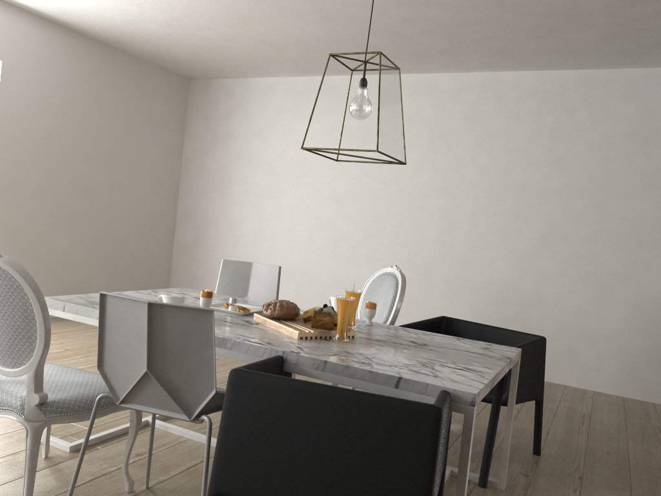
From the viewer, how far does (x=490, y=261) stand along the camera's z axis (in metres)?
4.58

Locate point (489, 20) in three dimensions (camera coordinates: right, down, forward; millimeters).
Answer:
(987, -1411, 3550)

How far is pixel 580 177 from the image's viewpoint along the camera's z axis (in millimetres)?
4297

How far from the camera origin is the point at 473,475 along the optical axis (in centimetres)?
240

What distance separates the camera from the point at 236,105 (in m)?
5.70

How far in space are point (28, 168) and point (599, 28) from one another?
13.7ft

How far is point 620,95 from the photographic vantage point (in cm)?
419

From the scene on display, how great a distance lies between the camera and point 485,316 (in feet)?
15.1

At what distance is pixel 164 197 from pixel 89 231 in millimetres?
965

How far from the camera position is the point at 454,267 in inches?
185

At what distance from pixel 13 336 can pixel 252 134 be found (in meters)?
4.13

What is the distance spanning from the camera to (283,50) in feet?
15.1

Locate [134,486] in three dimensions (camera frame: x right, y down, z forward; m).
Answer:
(-0.70, 0.85, 2.04)

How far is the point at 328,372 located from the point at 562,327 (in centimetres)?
313

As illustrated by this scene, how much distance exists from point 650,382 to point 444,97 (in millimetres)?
2664

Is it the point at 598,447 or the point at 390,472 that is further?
the point at 598,447

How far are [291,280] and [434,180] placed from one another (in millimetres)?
1623

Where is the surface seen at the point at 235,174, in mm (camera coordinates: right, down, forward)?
(-940, -734, 5688)

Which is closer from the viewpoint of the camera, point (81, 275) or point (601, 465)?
point (601, 465)

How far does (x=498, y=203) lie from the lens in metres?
4.56

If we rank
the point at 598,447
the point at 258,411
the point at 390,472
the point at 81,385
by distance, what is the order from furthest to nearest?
1. the point at 598,447
2. the point at 81,385
3. the point at 258,411
4. the point at 390,472

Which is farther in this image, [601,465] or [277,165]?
[277,165]

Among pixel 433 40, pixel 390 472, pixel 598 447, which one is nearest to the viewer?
pixel 390 472
